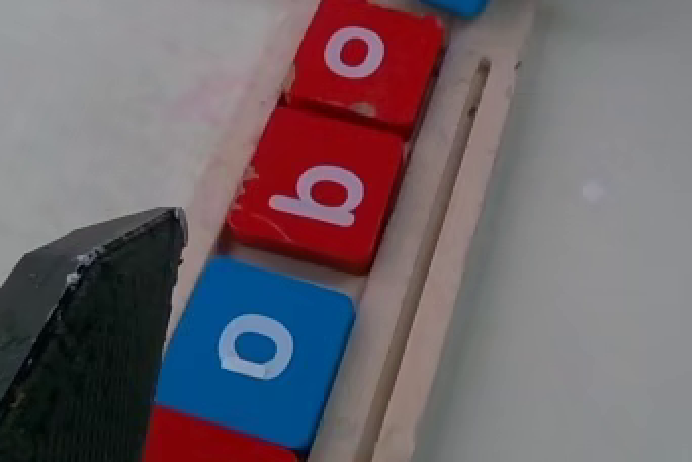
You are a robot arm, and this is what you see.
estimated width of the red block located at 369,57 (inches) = 1.3
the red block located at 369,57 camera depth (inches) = 7.4
